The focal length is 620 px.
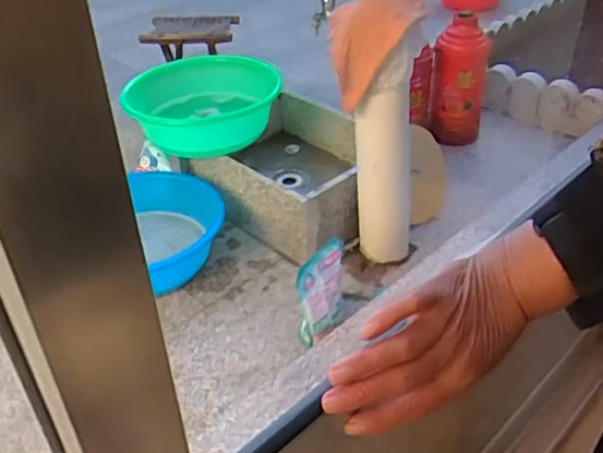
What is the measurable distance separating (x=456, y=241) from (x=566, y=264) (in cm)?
88.8

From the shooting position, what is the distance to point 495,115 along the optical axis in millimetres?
1839

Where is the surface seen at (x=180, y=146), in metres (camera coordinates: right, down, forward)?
(-0.279, -0.184, 1.425)

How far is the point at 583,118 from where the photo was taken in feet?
5.639

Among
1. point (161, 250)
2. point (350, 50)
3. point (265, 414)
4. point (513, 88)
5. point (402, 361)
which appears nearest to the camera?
point (402, 361)

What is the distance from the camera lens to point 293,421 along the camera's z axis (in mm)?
384

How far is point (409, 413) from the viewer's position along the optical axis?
420mm

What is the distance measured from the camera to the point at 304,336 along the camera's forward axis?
3.879 feet

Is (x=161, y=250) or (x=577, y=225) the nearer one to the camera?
(x=577, y=225)

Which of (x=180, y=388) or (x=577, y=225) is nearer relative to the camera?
(x=577, y=225)

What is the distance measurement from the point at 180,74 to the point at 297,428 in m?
1.336

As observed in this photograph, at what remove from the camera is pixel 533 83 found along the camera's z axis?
1.859 m

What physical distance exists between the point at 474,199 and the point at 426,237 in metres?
0.210

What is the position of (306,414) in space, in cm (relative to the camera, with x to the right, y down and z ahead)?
(0.3, 11.6, 38.9)

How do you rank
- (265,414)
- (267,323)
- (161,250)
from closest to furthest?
(265,414), (267,323), (161,250)

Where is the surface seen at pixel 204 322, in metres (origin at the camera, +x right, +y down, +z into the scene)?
(-0.202, 0.199, 1.296)

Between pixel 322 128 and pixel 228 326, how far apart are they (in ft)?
2.193

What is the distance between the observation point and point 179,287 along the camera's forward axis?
4.570 feet

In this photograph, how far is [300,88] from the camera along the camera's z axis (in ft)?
8.698

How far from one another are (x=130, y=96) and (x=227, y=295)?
24.28 inches

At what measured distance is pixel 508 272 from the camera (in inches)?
17.36

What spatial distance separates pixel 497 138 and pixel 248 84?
29.41 inches
